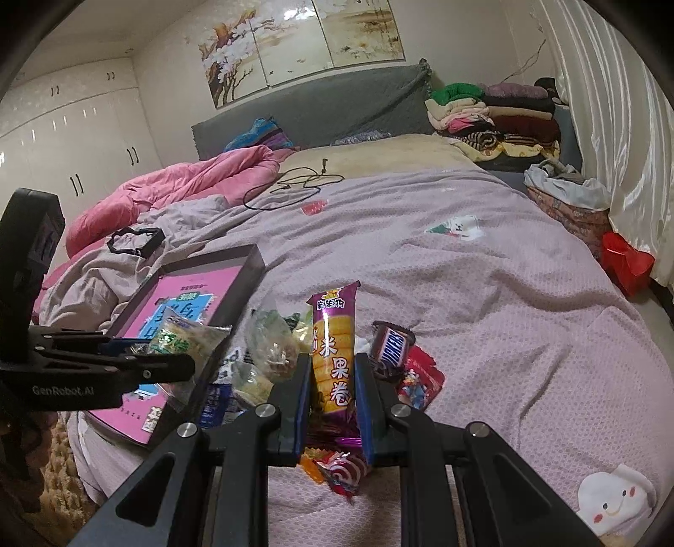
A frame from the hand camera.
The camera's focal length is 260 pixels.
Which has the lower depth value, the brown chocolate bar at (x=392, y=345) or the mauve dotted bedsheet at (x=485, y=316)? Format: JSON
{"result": "brown chocolate bar"}
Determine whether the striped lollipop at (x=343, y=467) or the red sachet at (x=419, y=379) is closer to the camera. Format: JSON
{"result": "striped lollipop"}
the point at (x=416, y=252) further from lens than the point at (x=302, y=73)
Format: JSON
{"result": false}
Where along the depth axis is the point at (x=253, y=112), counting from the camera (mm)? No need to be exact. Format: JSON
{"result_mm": 1741}
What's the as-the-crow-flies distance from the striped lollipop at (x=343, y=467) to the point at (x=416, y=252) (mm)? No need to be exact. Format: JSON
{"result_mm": 236}
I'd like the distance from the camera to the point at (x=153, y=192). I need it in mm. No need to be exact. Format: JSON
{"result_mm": 795}
